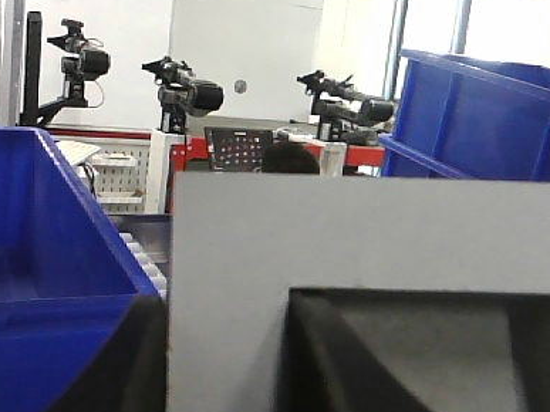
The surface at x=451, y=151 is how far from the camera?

109.8 centimeters

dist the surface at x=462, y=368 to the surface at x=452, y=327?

0.7 centimeters

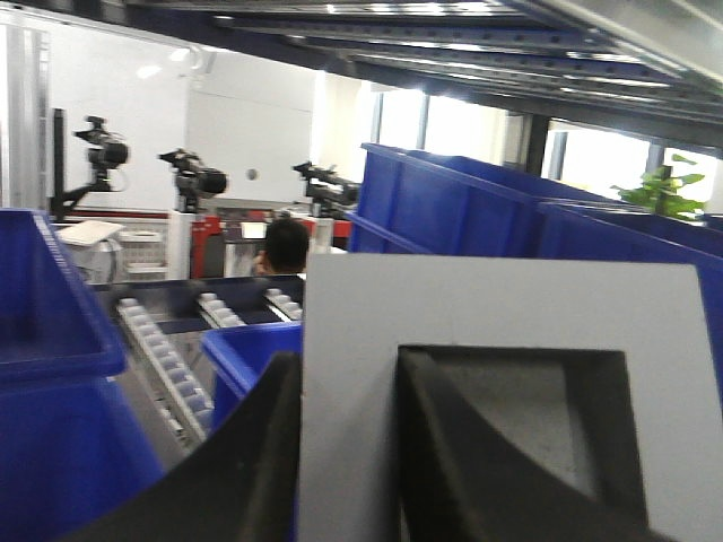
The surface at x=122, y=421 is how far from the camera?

42.0 centimeters

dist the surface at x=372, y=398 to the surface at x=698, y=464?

7.0 centimeters

